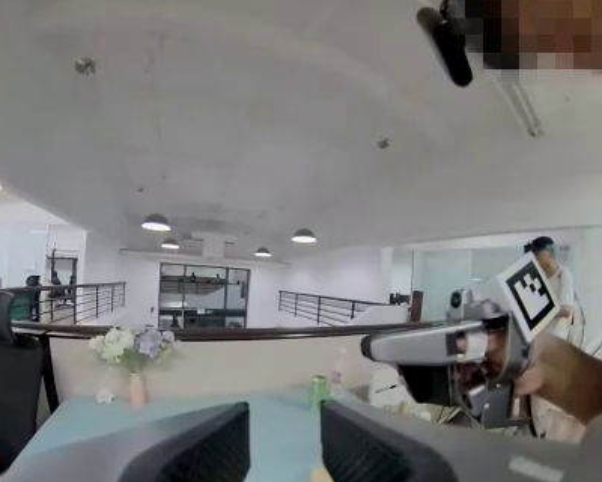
which nearer pixel [399, 223] vs pixel [151, 246]	pixel [399, 223]
which nearer pixel [381, 202] vs pixel [446, 213]	pixel [446, 213]
which nearer pixel [209, 380] vs pixel [122, 273]	pixel [209, 380]
estimated depth of pixel [241, 226]	21.5 ft
pixel [381, 202] to pixel [209, 380] dist	14.7 ft
est. distance pixel [122, 273] to pixel [151, 246]	4.2 ft
